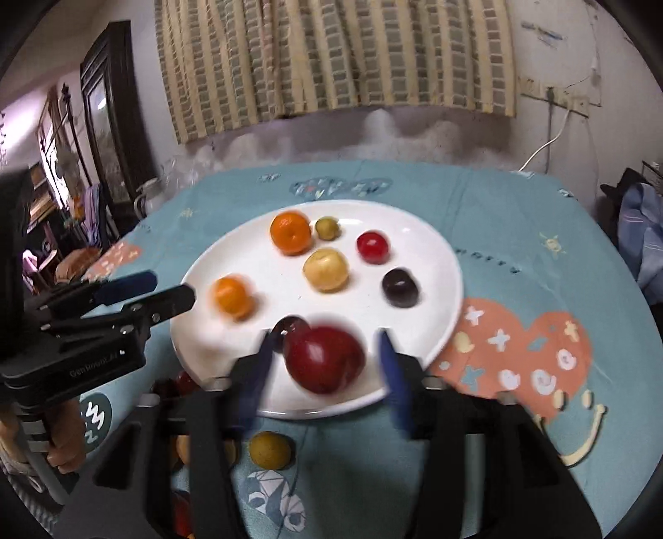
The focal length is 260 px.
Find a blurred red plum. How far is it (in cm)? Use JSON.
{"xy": [325, 359], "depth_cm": 11.9}
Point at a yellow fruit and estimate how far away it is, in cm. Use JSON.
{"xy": [269, 450], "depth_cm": 11.6}
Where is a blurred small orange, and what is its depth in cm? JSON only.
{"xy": [233, 297], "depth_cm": 20.1}
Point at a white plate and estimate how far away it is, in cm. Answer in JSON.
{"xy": [431, 257], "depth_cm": 21.9}
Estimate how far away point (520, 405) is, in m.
0.058
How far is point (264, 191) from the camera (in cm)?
44.6
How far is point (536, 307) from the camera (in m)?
0.165
